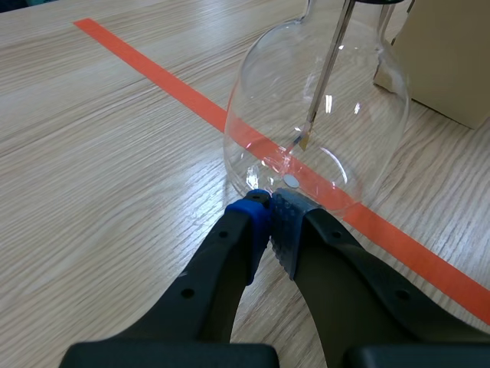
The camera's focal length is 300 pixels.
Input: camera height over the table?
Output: About 15.2 centimetres.
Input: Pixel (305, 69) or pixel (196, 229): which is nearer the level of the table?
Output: Pixel (196, 229).
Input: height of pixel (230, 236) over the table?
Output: About 7.1 centimetres.
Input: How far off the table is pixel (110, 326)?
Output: About 0.0 centimetres.
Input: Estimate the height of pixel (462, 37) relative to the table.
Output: About 6.0 centimetres.
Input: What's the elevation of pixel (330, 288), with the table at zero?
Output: About 6.7 centimetres.
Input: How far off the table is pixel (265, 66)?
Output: About 8.1 centimetres.
